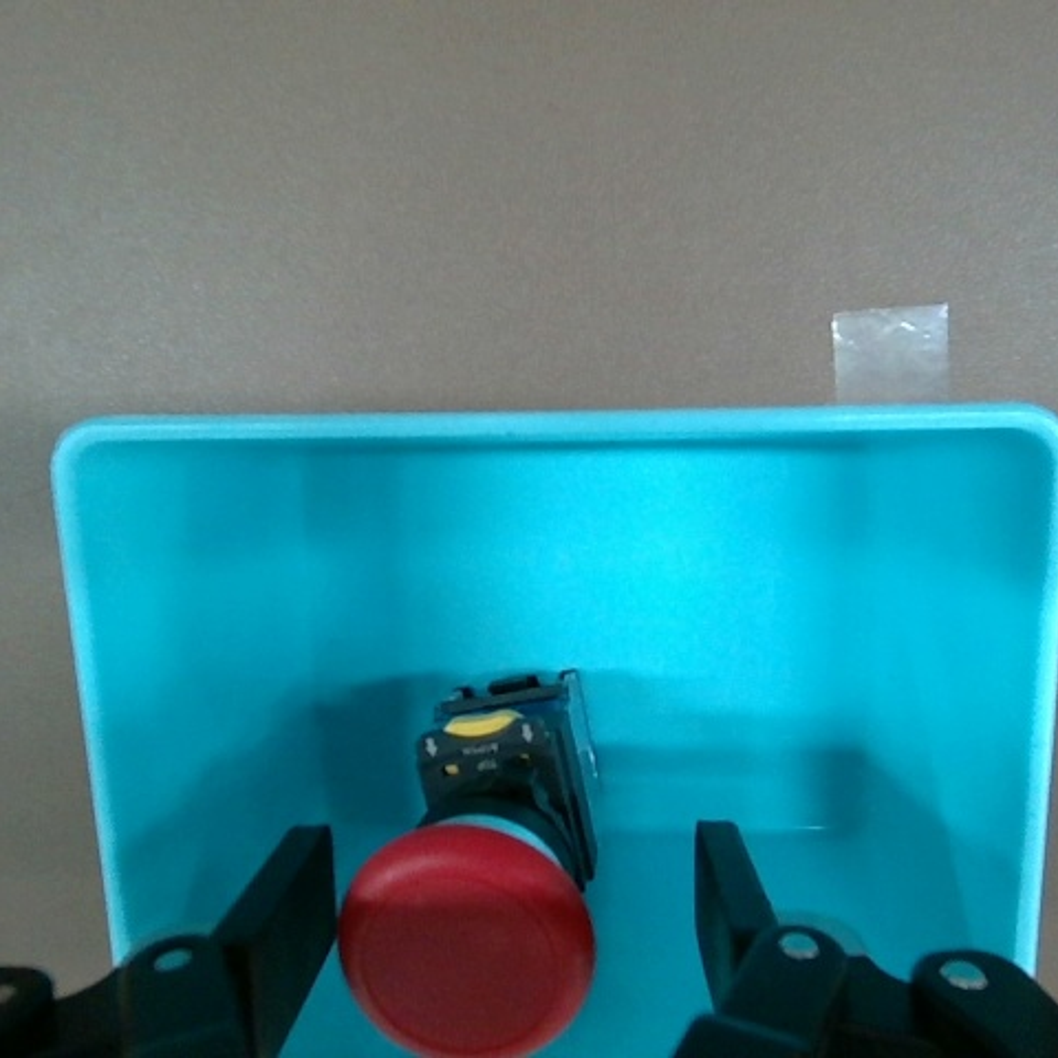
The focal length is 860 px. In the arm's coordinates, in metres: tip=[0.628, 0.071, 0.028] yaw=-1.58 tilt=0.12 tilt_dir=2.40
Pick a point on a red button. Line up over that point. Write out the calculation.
Red button: pixel (466, 937)
Spot straight below the gripper: (515, 861)
Error right in the picture: about 0.000 m
Error up in the picture: about 0.014 m (measured in the arm's xy plane; from this camera angle, the point appears below the landing spot)
Picture right, in the arm's axes = (cos(yaw), sin(yaw)) = (cos(-1.58), sin(-1.58)) = (-0.009, -1.000)
Picture up, in the arm's axes = (-sin(yaw), cos(yaw)) = (1.000, -0.009)
Move = error right * picture right + error up * picture up = 0.000 * (-0.009, -1.000) + 0.014 * (1.000, -0.009) = (0.014, 0.000) m
Target = tip + move = (0.628, 0.071) + (0.014, 0.000) = (0.642, 0.071) m
Distance to move = sqrt(0.014^2 + 0.000^2) = 0.014 m
Lined up to begin with (within 0.02 m)? 0.014 < 0.02, so yes
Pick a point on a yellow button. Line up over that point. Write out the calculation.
Yellow button: pixel (481, 726)
Spot straight below the gripper: (515, 861)
Error right in the picture: about -0.005 m
Error up in the picture: about 0.029 m
Picture right, in the arm's axes = (cos(yaw), sin(yaw)) = (cos(-1.58), sin(-1.58)) = (-0.009, -1.000)
Picture up, in the arm's axes = (-sin(yaw), cos(yaw)) = (1.000, -0.009)
Move = error right * picture right + error up * picture up = -0.005 * (-0.009, -1.000) + 0.029 * (1.000, -0.009) = (0.029, 0.005) m
Target = tip + move = (0.628, 0.071) + (0.029, 0.005) = (0.657, 0.076) m
Distance to move = sqrt(0.029^2 + 0.005^2) = 0.029 m
Lined up to begin with (within 0.02 m)? 0.029 >= 0.02, so no
